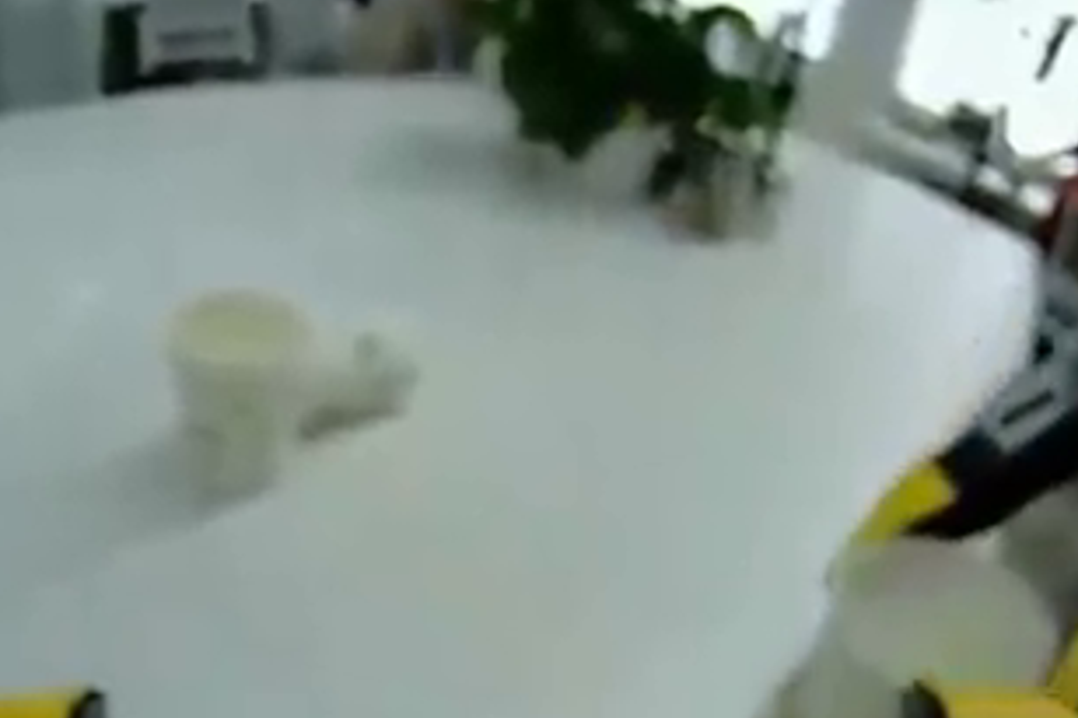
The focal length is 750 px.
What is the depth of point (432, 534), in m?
0.37
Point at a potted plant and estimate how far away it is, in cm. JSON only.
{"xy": [600, 50], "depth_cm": 72.7}
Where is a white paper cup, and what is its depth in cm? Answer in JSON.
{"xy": [243, 348], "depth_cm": 33.6}
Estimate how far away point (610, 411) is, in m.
0.50
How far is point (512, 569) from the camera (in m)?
0.36
